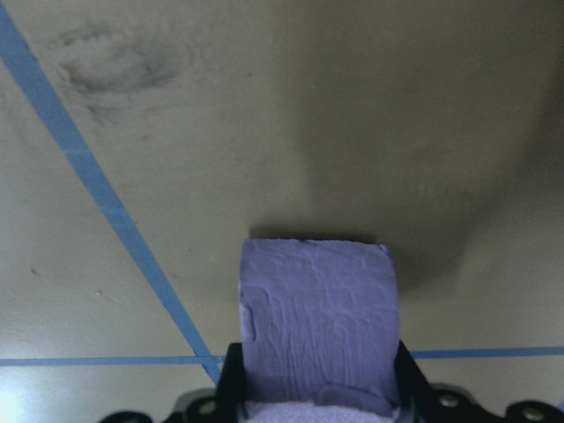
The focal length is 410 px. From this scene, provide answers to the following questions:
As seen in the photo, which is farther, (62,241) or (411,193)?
(62,241)

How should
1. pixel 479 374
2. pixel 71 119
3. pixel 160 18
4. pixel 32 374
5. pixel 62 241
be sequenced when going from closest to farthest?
pixel 160 18 < pixel 71 119 < pixel 62 241 < pixel 479 374 < pixel 32 374

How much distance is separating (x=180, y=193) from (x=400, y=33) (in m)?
0.093

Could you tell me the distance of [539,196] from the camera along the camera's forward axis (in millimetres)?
146

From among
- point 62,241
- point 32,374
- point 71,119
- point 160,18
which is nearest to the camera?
point 160,18

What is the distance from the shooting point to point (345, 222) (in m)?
0.161

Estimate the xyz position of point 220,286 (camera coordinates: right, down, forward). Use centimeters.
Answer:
(-3.2, 3.7, 19.8)

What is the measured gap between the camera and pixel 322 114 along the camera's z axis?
126mm

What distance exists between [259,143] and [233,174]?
0.67 inches

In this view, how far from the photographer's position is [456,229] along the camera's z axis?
16.1cm

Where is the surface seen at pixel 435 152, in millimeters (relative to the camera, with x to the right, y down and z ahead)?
(50, -19, 135)

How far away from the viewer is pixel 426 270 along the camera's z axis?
181 millimetres

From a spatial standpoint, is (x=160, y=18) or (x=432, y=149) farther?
(x=432, y=149)

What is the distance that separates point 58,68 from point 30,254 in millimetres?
104

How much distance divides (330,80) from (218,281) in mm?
115

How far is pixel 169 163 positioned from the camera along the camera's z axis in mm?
143

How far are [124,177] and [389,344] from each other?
11.1 cm

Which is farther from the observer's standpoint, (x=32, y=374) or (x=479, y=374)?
(x=32, y=374)

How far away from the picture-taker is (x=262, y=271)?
14.4 centimetres

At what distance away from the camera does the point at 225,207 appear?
0.158 m

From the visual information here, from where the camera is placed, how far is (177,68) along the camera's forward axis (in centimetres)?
11.7

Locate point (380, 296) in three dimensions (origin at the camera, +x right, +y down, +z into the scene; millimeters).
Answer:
(33, 30, 143)

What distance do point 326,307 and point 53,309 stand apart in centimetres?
16.4
